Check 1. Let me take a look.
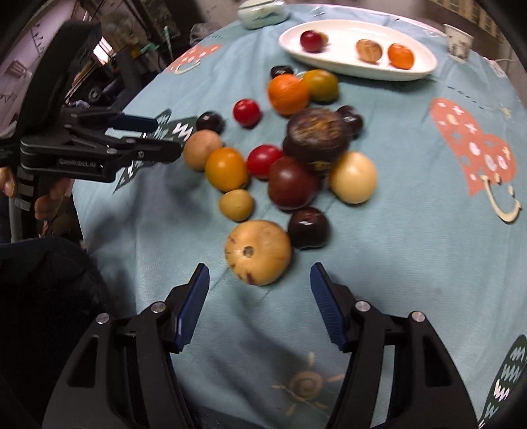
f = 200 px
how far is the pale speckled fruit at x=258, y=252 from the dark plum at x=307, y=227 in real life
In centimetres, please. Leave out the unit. 3.6
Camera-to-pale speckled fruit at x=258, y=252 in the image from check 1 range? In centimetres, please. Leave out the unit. 12.6
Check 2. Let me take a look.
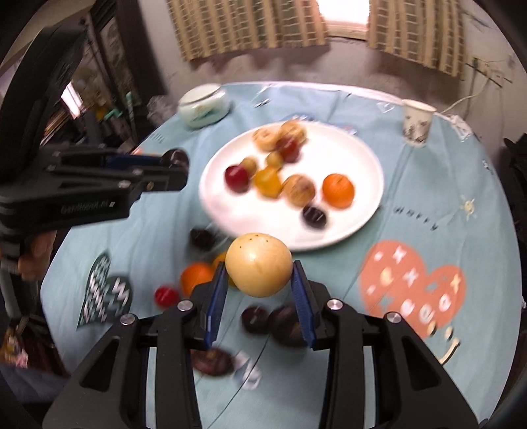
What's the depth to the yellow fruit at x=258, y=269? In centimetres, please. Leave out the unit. 9.8
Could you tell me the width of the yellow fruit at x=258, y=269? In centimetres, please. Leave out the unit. 3.6
